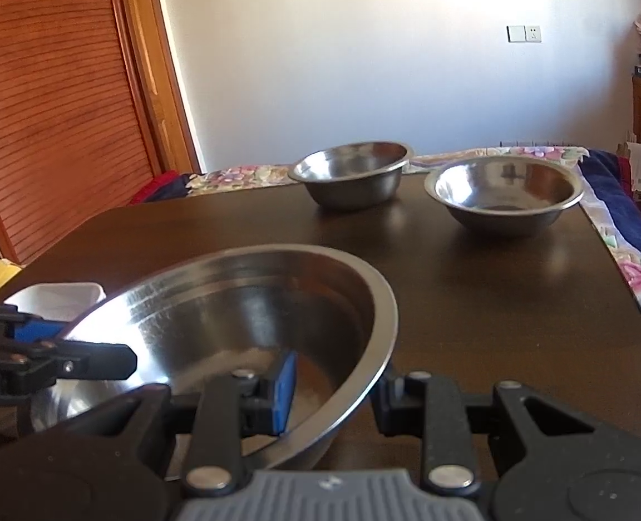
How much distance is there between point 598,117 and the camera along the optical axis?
1651 millimetres

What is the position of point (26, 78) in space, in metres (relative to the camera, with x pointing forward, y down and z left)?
(0.843, -0.501, 0.822)

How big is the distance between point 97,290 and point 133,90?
4.092 feet

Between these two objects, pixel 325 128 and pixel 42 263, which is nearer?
pixel 42 263

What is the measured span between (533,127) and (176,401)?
2168 millimetres

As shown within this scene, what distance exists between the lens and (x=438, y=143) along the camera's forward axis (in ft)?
6.63

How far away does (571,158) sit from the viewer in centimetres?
108.4

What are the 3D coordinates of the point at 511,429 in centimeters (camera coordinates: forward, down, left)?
(7.0, 3.3, -3.7)

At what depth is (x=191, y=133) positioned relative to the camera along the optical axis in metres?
2.39

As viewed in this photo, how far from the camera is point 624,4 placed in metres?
1.30

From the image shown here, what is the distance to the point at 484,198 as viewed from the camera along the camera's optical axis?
1.110ft

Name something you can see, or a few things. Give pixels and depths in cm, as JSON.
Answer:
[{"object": "white floral dish", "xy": [58, 299], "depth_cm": 30.7}, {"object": "dark table", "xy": [497, 296], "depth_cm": 24.2}, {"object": "slatted wooden wardrobe", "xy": [24, 91], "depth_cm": 84.5}, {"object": "large steel bowl", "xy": [230, 308], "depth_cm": 19.4}]

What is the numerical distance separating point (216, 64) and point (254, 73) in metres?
0.25

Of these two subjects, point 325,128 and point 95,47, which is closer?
point 95,47

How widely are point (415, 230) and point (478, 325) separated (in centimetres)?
13.2

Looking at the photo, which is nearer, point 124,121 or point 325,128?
point 124,121

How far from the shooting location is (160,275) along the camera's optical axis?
194 mm

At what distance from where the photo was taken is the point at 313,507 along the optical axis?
5.2cm
